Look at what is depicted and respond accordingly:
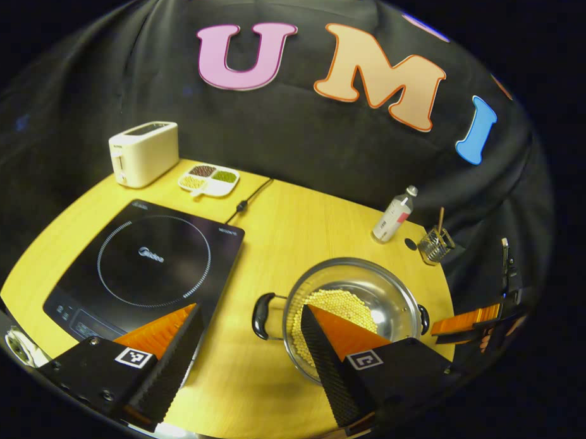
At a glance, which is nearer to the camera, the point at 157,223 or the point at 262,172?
the point at 157,223

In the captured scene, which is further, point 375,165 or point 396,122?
point 375,165

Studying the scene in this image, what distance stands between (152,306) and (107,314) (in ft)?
0.249

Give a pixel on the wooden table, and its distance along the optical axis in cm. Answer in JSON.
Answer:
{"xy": [285, 232], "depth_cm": 46.1}

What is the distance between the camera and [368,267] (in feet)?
1.130

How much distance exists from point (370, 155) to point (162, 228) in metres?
0.562

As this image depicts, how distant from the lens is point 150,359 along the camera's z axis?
0.049 meters

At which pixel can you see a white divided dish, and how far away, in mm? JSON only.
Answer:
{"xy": [208, 180], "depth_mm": 526}

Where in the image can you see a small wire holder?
(435, 243)

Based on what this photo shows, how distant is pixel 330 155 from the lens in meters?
0.554

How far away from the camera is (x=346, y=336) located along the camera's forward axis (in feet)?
0.325

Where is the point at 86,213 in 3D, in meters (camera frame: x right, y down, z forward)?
(-0.520, -0.022, 0.314)

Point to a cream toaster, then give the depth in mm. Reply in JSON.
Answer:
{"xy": [143, 153], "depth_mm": 389}

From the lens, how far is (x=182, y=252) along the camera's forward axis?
28.9cm

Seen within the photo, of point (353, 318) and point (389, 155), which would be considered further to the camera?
point (389, 155)

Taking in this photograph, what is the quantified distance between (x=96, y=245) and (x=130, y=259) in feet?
0.290

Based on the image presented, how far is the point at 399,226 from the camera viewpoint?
1.552ft

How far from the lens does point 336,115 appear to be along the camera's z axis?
0.471m

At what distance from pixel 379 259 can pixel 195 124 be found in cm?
70.1

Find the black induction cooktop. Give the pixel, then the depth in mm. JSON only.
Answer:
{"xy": [146, 270], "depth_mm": 238}

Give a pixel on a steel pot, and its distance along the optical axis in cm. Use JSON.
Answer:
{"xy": [385, 295], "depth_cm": 33.5}

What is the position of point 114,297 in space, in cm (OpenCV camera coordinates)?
(-24.4, 12.8, 17.9)

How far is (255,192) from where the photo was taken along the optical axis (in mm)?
534
